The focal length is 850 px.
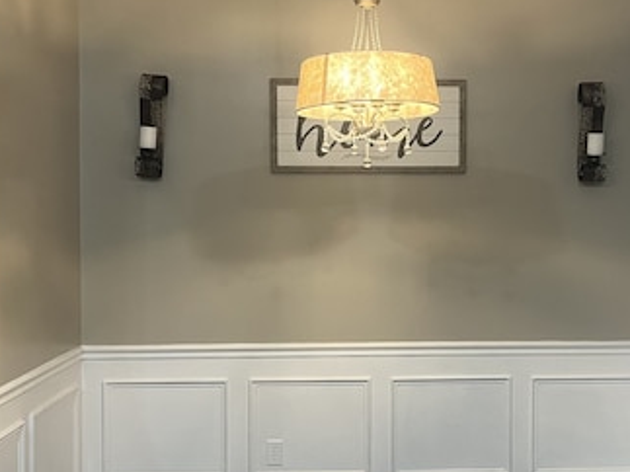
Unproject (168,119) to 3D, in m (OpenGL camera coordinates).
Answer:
(-0.69, 0.55, -4.10)

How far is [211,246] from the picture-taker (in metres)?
4.10

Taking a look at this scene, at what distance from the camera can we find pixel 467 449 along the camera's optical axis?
408cm

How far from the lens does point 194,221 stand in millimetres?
4096

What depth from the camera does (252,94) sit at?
13.4 feet

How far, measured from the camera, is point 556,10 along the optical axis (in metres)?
4.01

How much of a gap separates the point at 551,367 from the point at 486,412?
0.38 m

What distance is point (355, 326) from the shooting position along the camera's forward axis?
4081 millimetres

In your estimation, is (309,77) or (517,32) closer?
(309,77)

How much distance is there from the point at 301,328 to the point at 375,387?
46 centimetres

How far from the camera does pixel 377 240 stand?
13.3 ft

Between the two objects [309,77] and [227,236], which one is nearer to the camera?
[309,77]

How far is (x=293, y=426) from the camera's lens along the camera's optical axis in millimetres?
4104

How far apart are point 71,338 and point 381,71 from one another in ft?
7.06

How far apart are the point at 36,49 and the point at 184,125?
766 mm

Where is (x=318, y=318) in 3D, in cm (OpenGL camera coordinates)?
(2, -40, -408)

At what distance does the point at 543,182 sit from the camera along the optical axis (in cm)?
403

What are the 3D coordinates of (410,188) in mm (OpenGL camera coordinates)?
(463, 230, -4055)

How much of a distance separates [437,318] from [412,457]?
0.68 metres

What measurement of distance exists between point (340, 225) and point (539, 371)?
1205 millimetres

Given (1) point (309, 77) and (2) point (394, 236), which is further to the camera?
(2) point (394, 236)
